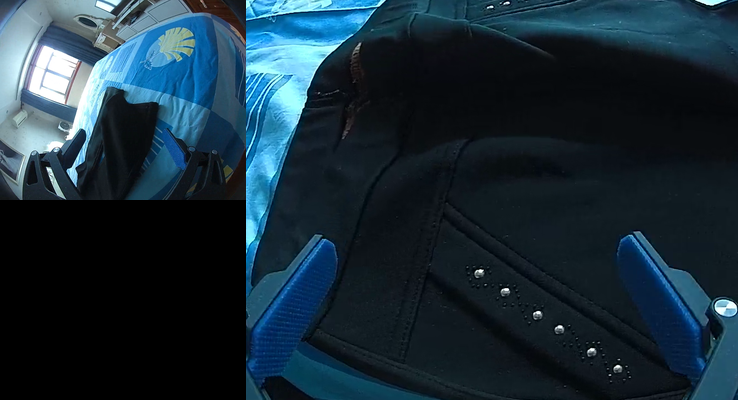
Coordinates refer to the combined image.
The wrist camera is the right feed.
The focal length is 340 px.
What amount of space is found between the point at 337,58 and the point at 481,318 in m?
0.196

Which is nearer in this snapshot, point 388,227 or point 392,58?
point 388,227

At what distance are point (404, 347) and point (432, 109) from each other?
0.450ft

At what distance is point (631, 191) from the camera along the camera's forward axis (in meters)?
0.173

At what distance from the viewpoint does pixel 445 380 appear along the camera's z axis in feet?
0.448

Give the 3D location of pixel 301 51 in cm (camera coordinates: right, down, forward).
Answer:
(-17.5, -12.9, 25.6)

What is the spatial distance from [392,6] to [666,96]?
0.233 meters

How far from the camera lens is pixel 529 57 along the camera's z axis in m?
0.189

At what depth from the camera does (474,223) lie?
16.7 centimetres

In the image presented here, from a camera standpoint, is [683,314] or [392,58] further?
[392,58]

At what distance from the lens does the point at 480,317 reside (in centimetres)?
14.9

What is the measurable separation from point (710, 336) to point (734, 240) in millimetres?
123

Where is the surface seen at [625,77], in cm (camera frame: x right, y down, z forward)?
(8.4, -7.3, 19.2)

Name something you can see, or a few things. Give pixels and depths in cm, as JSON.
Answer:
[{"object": "pants", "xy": [588, 125], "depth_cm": 19.1}]

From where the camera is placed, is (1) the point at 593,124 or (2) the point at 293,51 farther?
(2) the point at 293,51

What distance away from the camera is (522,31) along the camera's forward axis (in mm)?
195

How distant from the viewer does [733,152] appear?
0.182 m

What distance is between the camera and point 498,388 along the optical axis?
134 mm
